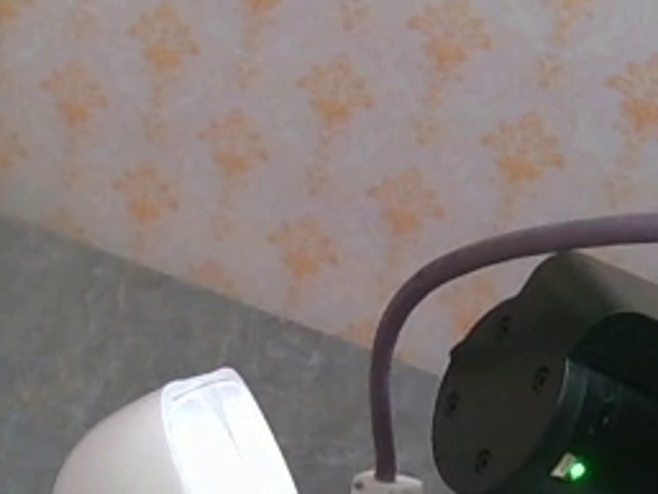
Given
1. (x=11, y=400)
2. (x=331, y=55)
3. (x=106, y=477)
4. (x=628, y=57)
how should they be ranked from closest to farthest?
(x=106, y=477), (x=11, y=400), (x=628, y=57), (x=331, y=55)

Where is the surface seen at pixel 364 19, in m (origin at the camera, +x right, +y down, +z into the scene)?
(0.026, -0.155, 0.727)

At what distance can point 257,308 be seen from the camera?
0.76 meters

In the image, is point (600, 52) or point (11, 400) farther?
point (600, 52)

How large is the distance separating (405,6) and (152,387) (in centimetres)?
31.1

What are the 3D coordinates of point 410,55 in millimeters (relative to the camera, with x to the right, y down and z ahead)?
(57, -131, 722)

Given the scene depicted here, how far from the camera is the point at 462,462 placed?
0.27 metres

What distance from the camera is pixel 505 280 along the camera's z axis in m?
0.74

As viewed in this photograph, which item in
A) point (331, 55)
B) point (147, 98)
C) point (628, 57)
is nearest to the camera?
point (628, 57)

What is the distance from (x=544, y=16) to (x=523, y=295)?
44.9cm

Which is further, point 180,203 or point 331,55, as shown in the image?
point 180,203

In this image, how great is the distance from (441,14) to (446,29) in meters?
0.01

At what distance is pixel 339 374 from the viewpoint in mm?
691

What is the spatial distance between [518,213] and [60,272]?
0.34 metres

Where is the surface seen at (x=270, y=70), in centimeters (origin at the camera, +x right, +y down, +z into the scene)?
(-4.2, -12.6, 76.3)

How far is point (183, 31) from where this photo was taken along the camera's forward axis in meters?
0.78

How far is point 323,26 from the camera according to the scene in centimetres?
74.0

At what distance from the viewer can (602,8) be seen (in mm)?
667

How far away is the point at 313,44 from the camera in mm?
746

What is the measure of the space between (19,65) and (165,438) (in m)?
0.82

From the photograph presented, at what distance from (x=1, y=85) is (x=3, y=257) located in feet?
0.57

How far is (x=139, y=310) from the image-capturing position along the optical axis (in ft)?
2.36
